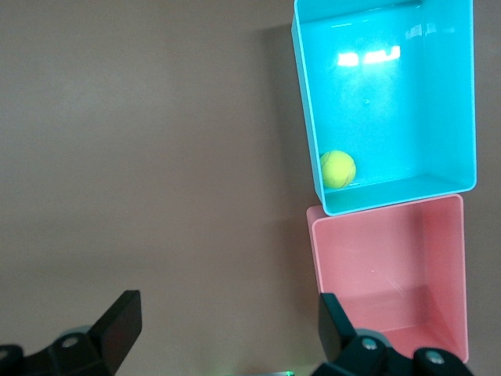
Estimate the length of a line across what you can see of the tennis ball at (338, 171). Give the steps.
Physical span: about 6.5 cm
Opposite edges: (336, 150), (341, 187)
Apparent span = sqrt((341 - 336)^2 + (187 - 150)^2) = 37 px
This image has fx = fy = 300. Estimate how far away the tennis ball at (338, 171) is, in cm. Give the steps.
Depth = focal length * physical span / apparent span = 300 * 6.5 / 37 = 52.7 cm
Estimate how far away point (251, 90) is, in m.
0.526
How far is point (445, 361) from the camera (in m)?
0.093
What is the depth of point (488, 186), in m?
0.567
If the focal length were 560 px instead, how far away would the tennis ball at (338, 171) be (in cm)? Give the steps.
Depth = focal length * physical span / apparent span = 560 * 6.5 / 37 = 98.4 cm
